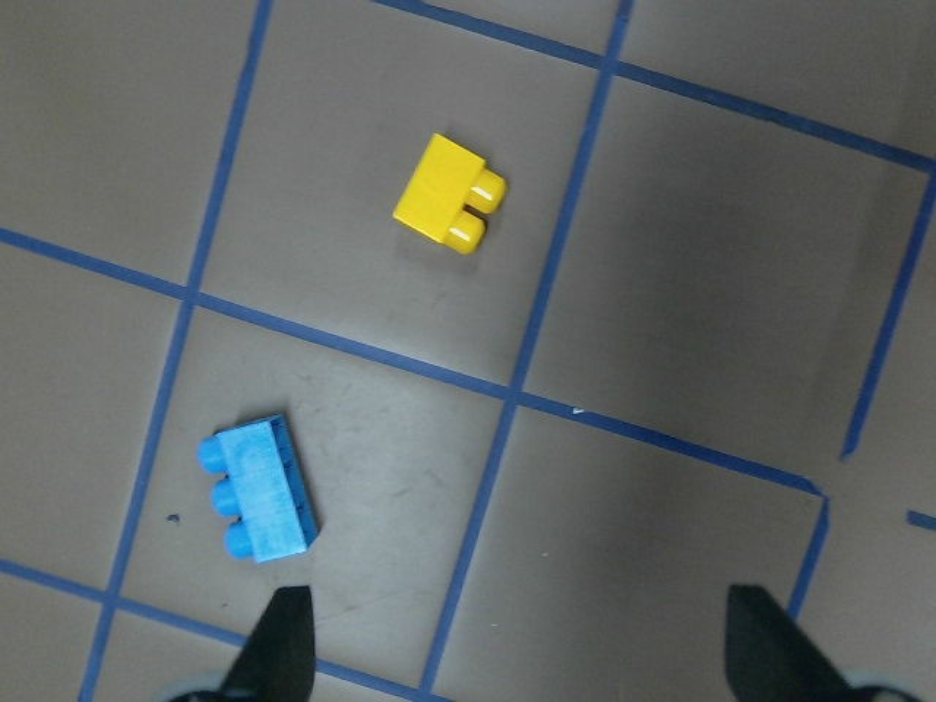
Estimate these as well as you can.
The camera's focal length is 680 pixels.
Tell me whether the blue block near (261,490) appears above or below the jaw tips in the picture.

Above.

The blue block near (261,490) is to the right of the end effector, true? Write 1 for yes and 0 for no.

0

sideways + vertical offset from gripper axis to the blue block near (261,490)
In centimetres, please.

Left: 15.8 cm, down: 6.9 cm.

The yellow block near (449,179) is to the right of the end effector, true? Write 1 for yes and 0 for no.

0

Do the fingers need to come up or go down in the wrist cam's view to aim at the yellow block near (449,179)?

Up.

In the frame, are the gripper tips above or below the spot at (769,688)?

Above.

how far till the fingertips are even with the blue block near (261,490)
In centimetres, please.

29.4 cm.

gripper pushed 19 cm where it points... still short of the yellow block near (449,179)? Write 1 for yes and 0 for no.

1

